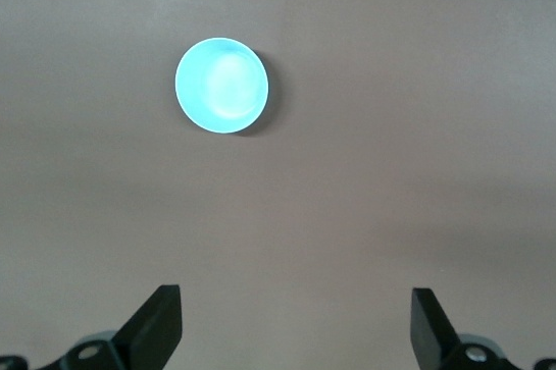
- sideways + vertical offset from gripper axis to the sky blue bowl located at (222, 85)
Use mm. Just the number. Positive means right and up.
= (-125, 109)
- Say the depth of the sky blue bowl. Use mm. Just the number.
= 535
